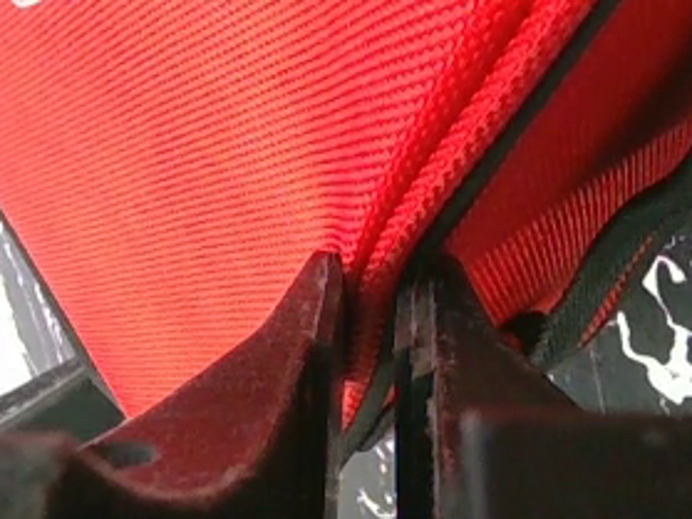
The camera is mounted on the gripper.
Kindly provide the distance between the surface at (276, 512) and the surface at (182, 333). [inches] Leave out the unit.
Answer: 5.4
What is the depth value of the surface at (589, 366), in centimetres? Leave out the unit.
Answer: 25.6
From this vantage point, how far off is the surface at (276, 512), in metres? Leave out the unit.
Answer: 0.064
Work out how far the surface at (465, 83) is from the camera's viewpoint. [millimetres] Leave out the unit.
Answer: 110
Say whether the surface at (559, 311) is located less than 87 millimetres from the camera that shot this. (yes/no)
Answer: no
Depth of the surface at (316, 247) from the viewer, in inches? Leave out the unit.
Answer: 5.8
